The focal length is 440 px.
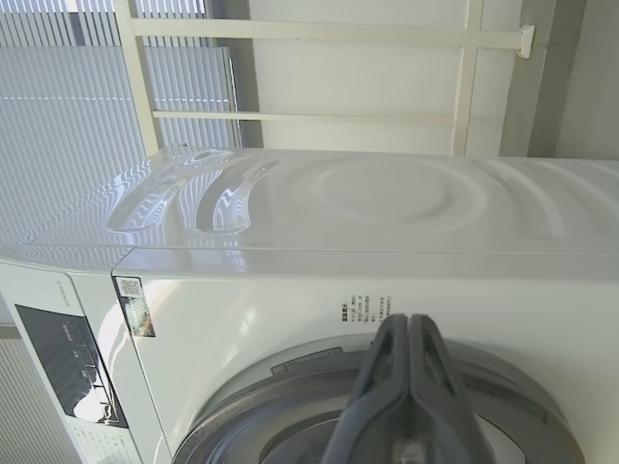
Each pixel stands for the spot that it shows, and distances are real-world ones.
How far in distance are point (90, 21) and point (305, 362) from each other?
1.040 m

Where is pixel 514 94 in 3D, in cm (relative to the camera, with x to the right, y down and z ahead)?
(47.6, -32.4, 96.3)

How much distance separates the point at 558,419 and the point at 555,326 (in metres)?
0.087

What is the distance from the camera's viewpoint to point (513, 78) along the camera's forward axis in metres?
0.965

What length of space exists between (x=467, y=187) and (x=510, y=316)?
0.213 m

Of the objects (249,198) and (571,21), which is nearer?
(249,198)

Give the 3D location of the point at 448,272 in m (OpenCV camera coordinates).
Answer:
(0.121, 0.035, 0.365)

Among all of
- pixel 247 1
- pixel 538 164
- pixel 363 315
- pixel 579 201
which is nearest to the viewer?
pixel 363 315

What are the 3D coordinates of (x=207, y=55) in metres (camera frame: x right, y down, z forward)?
(-0.225, -0.401, 1.077)

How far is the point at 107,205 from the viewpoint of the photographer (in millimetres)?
527

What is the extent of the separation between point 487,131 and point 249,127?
0.585 m

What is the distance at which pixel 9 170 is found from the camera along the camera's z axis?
1280 mm

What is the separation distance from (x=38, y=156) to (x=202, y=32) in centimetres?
56.5

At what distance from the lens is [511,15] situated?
37.70 inches

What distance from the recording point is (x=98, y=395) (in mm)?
473

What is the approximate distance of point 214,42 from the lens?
1063 millimetres

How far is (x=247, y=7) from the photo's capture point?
1038 mm

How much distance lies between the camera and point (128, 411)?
47.6 cm

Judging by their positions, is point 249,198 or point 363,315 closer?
point 363,315

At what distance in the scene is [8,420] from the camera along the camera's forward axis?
1.669m

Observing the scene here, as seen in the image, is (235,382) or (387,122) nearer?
(235,382)

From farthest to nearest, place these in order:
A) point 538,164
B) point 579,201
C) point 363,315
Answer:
point 538,164
point 579,201
point 363,315

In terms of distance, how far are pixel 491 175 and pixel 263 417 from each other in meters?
0.413
